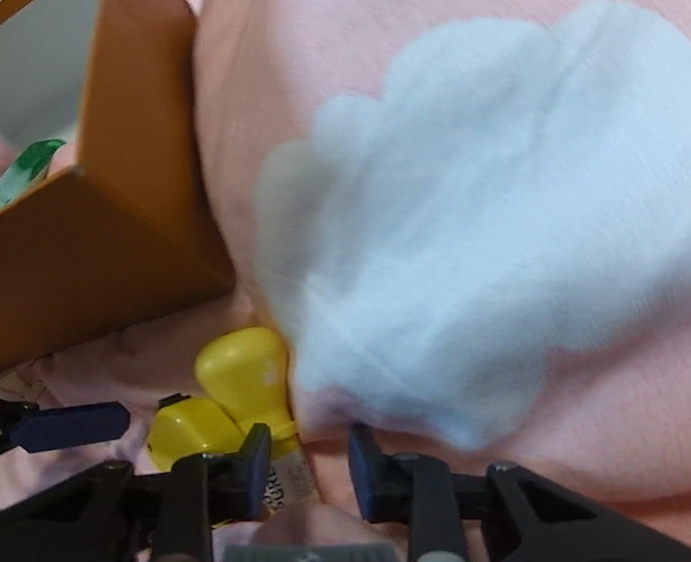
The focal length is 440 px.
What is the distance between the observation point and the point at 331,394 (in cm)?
15.0

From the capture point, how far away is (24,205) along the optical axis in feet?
0.370

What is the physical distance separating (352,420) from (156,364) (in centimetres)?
10.5

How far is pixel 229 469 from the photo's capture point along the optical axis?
94 mm

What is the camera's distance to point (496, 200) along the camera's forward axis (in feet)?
0.342

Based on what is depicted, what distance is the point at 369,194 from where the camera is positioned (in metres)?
0.125

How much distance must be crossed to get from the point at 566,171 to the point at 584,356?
0.043 metres

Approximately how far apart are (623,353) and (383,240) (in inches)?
2.76

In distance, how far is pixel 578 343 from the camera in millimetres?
95

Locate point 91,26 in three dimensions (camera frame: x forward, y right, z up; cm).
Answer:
(25.0, -17.6, 19.0)

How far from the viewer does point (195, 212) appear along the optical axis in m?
0.187

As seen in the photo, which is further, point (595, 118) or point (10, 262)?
point (10, 262)

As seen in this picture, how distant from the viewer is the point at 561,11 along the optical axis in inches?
3.58

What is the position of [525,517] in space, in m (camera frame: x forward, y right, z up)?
(0.065, 0.032, -0.039)

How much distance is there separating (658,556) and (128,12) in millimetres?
252

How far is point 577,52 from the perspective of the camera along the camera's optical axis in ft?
0.292

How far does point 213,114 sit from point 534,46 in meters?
0.146

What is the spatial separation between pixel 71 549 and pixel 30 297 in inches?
6.18

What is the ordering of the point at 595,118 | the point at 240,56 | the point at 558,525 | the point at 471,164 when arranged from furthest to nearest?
the point at 240,56 → the point at 471,164 → the point at 595,118 → the point at 558,525

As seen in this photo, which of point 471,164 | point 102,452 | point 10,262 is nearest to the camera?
point 471,164

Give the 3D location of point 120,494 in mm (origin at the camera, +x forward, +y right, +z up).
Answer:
(70, -42, -39)

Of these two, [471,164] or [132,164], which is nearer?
[471,164]

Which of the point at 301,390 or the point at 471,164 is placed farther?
the point at 301,390
